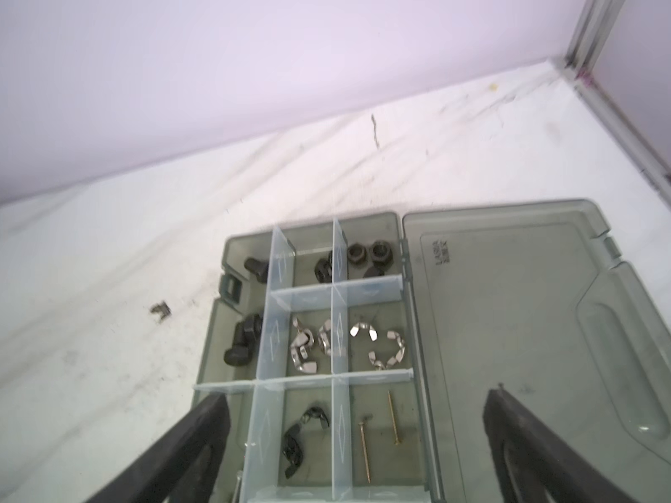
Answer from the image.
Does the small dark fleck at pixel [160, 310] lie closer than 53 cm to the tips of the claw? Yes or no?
Yes
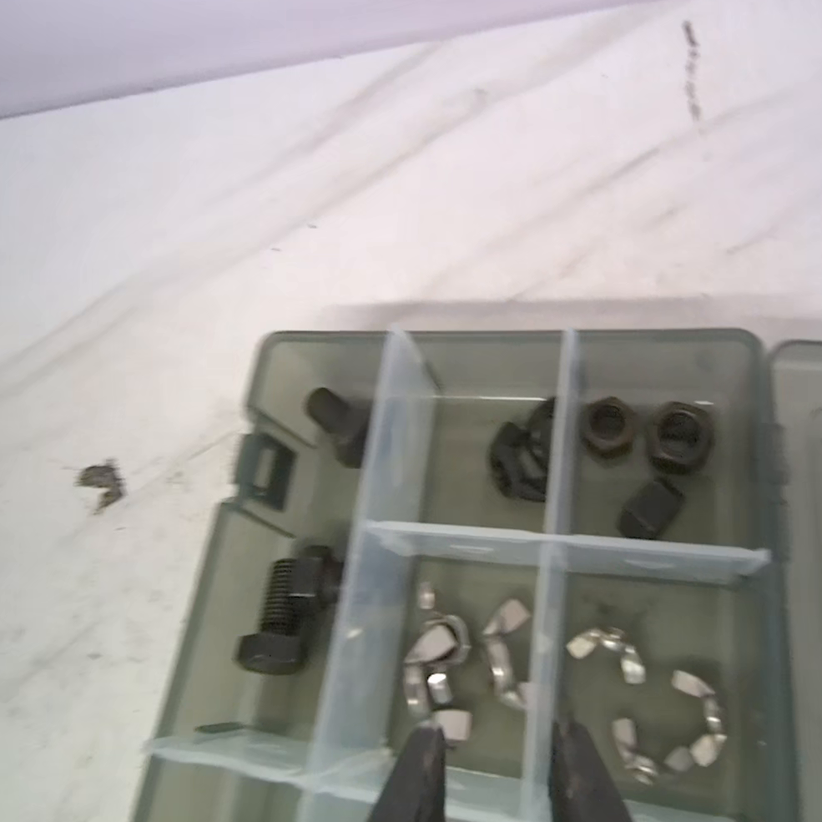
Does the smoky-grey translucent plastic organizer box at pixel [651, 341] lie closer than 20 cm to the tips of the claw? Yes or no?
Yes
